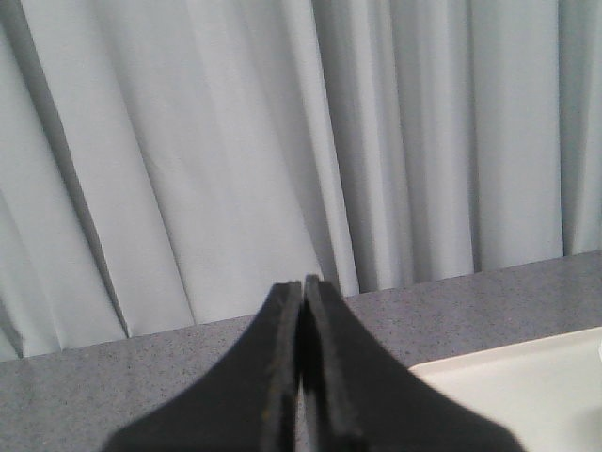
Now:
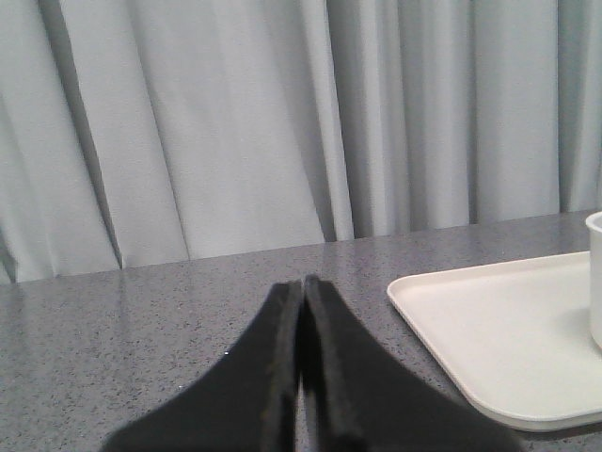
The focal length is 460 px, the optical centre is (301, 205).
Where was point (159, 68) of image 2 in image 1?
[155, 137]
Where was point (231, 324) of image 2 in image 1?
hidden
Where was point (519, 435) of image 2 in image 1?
out of view
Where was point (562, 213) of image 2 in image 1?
[566, 256]
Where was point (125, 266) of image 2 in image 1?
[131, 335]
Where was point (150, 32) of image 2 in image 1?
[144, 102]
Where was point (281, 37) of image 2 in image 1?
[277, 97]
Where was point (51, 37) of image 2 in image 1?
[42, 114]
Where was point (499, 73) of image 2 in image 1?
[499, 121]
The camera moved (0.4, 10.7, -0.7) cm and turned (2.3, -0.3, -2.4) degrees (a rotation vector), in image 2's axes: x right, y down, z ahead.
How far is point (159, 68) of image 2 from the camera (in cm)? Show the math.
In image 1: (155, 137)
Lens distortion: small
With the camera's turn undone = (155, 137) rotated by (-2.3, 0.3, 2.4) degrees = (161, 150)
Parallax in y = 150 - 68 = 82 px
Pixels from centre = 150 - 205 = -55 px
Depth = (focal length × move down - pixels from centre × move ahead) / parallax = (460 × 10.7 - (-55) × (-0.7)) / 82 = (4922 - 38.5) / 82 = 4883.5 / 82 = 59.6 cm
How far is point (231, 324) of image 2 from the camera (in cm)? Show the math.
In image 1: hidden, so can't triangulate
Depth by eye ≈ 42.3 cm
